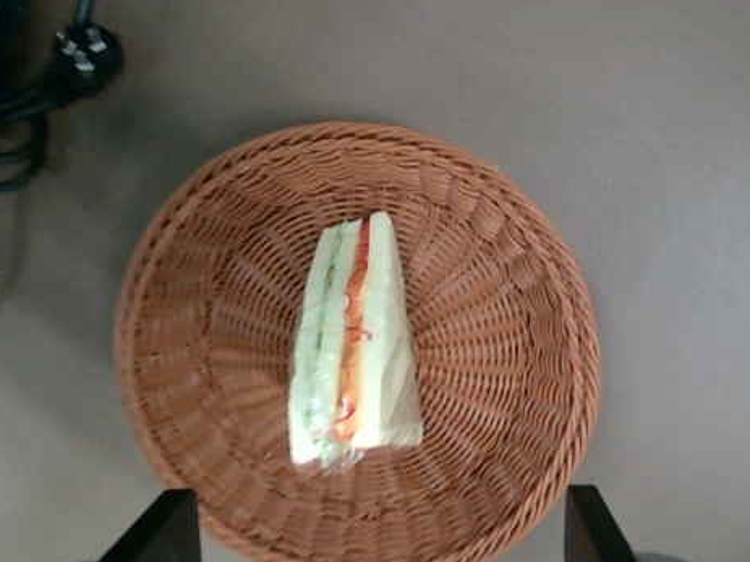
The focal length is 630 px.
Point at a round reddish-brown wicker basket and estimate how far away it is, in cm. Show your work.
Location: (499, 306)
Edge pixels: (193, 177), (524, 532)
Span in pixels = sqrt((524 - 193)^2 + (532 - 177)^2) = 485 px
Real span ≈ 28.9 cm
Depth = focal length * real span / span in pixels = 630 * 28.9 / 485 = 37.5 cm
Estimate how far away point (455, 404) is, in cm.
41.6
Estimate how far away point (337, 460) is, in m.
0.31
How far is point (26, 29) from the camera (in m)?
0.40
